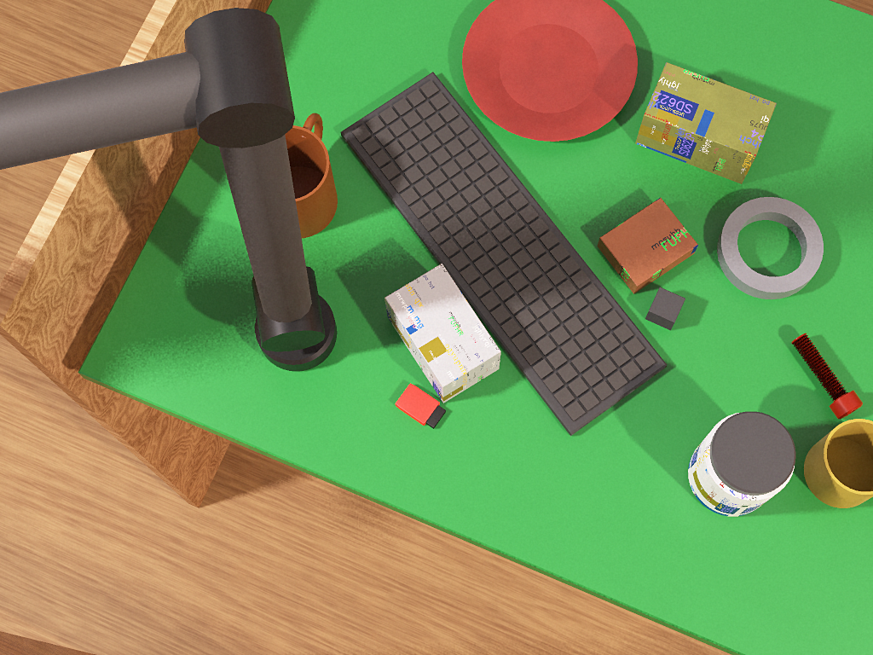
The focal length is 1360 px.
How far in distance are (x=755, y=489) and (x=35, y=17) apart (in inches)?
74.45

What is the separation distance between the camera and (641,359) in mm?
1462

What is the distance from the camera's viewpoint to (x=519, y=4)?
1591 millimetres

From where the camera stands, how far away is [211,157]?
1.56m

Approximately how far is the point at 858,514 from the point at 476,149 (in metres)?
0.57

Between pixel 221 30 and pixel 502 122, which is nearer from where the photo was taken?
pixel 221 30

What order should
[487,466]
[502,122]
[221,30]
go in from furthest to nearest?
1. [502,122]
2. [487,466]
3. [221,30]

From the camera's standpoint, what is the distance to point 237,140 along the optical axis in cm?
93.5

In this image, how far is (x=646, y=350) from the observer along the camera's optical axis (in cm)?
146.8

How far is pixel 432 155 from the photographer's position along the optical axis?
5.034ft

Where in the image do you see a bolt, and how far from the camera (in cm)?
[827, 379], 144.9 cm

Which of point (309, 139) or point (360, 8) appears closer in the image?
point (309, 139)

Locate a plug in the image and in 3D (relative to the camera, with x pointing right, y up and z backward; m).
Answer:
[420, 406], at (-0.017, -0.085, -1.457)

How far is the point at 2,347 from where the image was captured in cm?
245.8

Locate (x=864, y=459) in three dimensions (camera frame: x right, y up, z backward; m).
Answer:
(0.453, -0.140, -1.440)

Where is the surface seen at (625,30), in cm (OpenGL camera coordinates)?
(21.9, 34.4, -157.4)

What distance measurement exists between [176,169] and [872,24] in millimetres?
840

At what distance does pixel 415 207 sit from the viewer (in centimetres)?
151.6

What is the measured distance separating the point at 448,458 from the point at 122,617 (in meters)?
1.08
